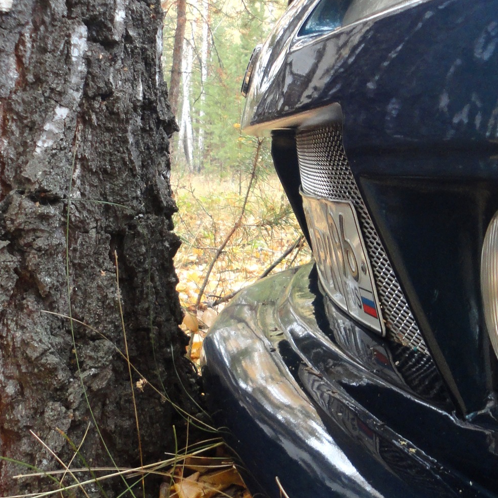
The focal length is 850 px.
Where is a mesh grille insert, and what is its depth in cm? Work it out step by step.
Location: (343, 187)
Opposite edges: (310, 130), (433, 367)
Size in pixels = sqrt((433 - 310)^2 + (367 - 130)^2) = 267 px
Actual size ≈ 20.0 cm
Distance from the camera = focal length * actual size / size in pixels = 850 * 20.0 / 267 = 63.7 cm
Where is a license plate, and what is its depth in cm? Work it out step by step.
Location: (342, 259)
Opposite edges: (315, 195), (380, 334)
Size in pixels = sqrt((380 - 315)^2 + (334 - 195)^2) = 153 px
Actual size ≈ 12.4 cm
Distance from the camera = focal length * actual size / size in pixels = 850 * 12.4 / 153 = 68.9 cm
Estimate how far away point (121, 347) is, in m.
0.780
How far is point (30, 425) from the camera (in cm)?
72.2
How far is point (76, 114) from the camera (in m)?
0.723
